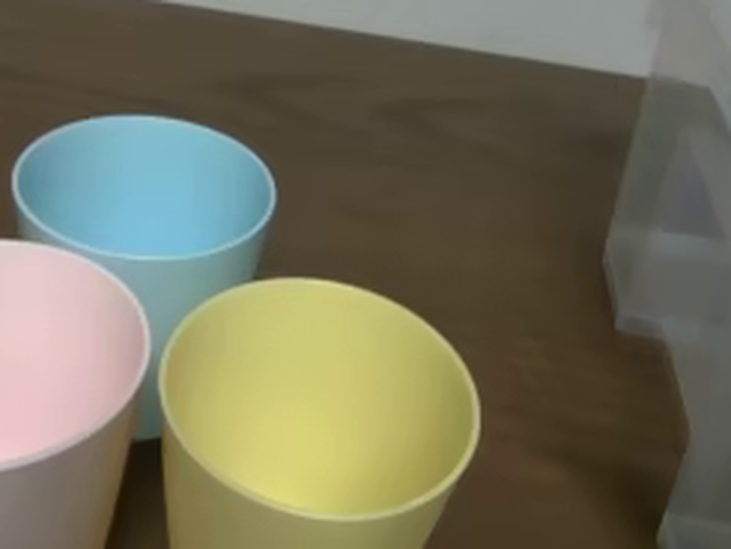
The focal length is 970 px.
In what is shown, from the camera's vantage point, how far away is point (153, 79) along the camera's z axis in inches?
20.02

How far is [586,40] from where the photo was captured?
0.60m

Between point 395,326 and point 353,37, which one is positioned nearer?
point 395,326

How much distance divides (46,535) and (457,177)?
0.31m

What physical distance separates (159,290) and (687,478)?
172mm

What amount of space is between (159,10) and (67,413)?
0.37 meters

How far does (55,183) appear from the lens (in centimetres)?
29.5

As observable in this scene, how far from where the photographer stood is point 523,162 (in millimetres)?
505

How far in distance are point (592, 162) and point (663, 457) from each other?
0.673ft

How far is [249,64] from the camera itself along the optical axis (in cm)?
53.9

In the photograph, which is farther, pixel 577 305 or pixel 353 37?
pixel 353 37

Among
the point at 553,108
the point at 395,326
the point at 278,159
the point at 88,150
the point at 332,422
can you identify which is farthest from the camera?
the point at 553,108

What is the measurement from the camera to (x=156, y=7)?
1.902ft

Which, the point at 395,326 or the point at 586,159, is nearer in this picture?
the point at 395,326

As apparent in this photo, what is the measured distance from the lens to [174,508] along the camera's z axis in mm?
230

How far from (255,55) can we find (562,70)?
0.20m

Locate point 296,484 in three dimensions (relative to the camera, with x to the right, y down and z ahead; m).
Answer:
(-0.020, 0.061, 0.289)

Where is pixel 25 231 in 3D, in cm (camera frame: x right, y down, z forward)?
(-9.4, -1.2, 26.4)

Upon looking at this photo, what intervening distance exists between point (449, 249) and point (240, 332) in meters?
0.19

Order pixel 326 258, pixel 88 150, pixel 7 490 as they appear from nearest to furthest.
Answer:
1. pixel 7 490
2. pixel 88 150
3. pixel 326 258

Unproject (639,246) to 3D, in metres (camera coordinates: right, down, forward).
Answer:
(0.108, -0.012, 0.387)

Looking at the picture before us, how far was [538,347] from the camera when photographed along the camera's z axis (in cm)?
39.2

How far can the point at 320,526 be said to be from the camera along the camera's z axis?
20.2 cm
